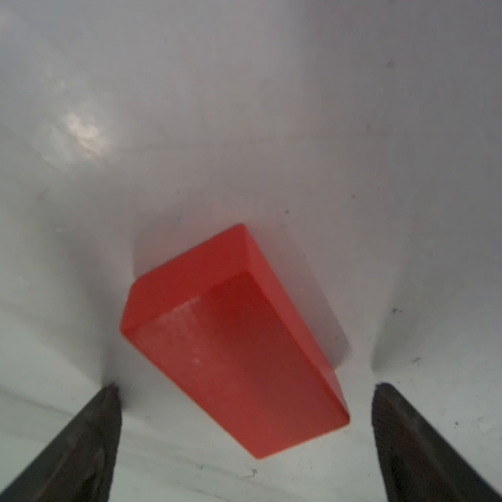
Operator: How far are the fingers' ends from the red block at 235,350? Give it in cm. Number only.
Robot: 3
